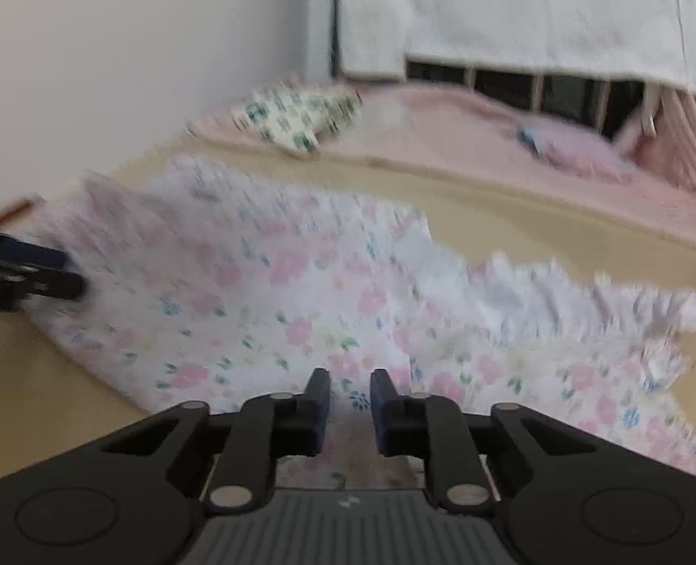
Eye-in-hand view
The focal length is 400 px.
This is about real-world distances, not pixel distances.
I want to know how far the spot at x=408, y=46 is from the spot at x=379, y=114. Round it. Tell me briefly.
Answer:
It comes to 22 cm.
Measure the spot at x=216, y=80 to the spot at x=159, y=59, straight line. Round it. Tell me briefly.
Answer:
My estimate is 14 cm.
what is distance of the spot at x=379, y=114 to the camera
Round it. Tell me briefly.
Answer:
Around 53 cm.
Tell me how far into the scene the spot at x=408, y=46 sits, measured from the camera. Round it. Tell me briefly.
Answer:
Approximately 63 cm.
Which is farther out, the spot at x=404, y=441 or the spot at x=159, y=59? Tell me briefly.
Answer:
The farther one is the spot at x=159, y=59.
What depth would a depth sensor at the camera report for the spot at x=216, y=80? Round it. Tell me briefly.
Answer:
The depth is 62 cm.
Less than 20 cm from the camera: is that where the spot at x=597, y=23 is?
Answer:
no
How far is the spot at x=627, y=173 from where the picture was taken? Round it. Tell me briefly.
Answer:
50 cm.
